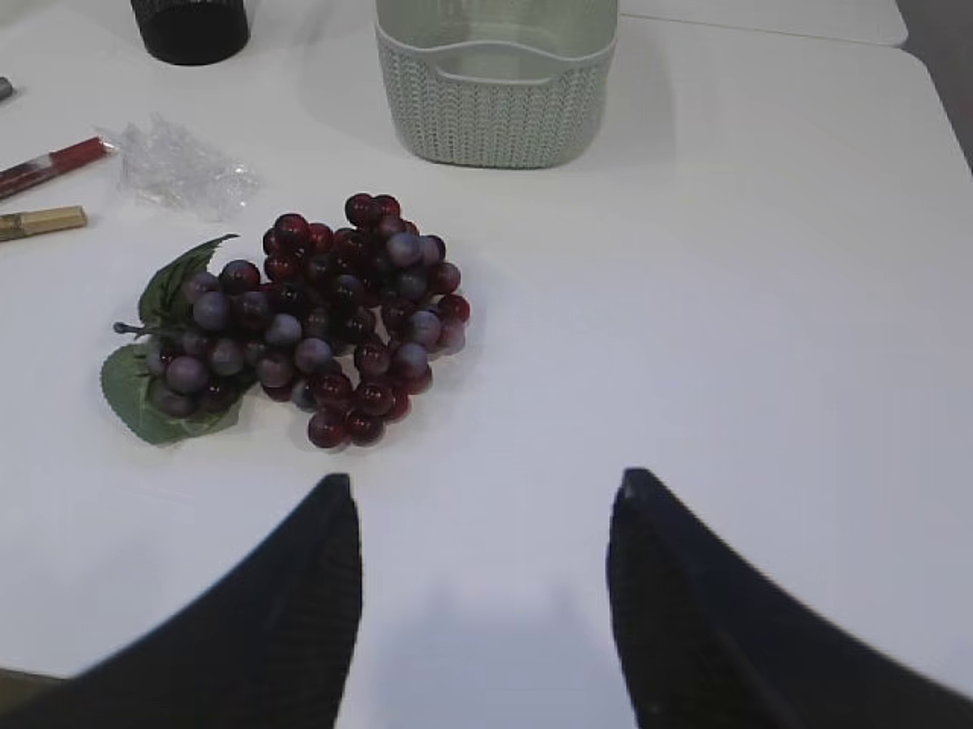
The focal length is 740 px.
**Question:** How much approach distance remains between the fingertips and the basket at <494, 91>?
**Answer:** Approx. 37 centimetres.

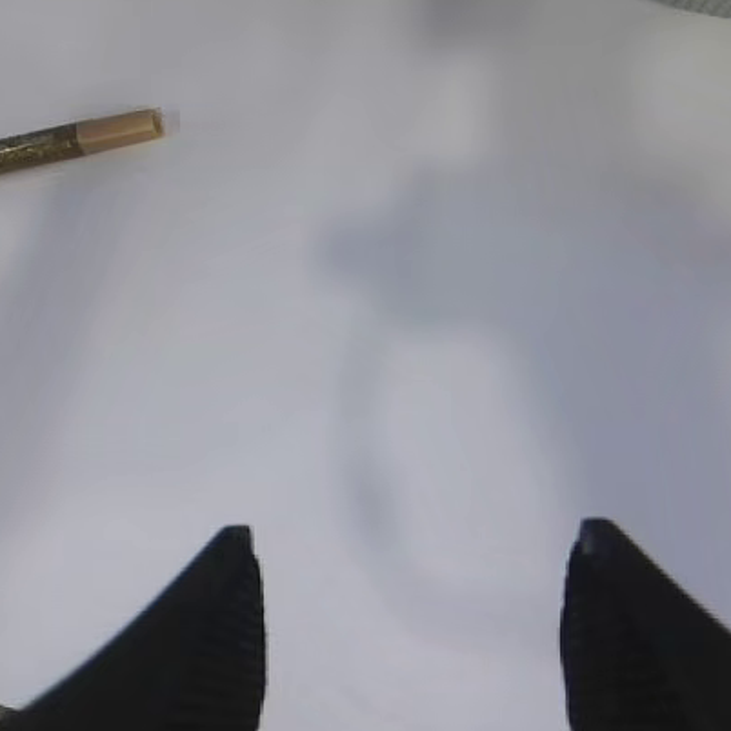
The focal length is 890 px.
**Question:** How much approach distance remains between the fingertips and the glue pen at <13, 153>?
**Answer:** Approx. 28 centimetres.

